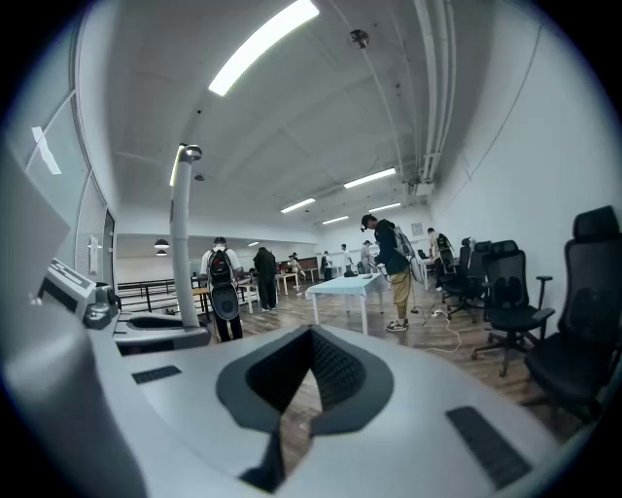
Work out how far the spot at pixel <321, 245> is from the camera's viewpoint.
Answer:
Around 5.650 m.
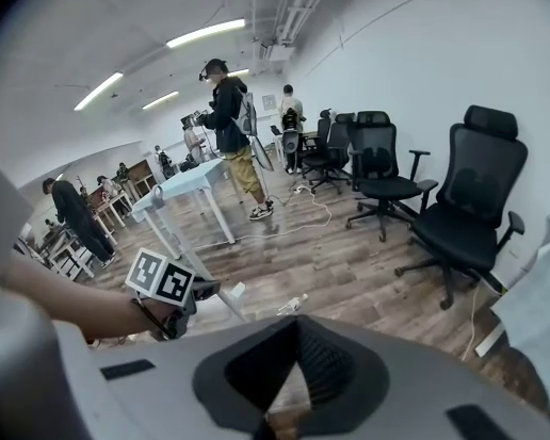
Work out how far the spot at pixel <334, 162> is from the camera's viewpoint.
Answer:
Around 2.014 m.
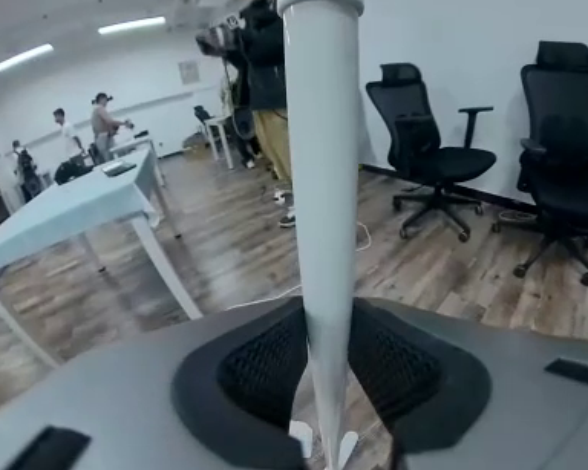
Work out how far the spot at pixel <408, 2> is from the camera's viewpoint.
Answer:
Around 1.029 m.
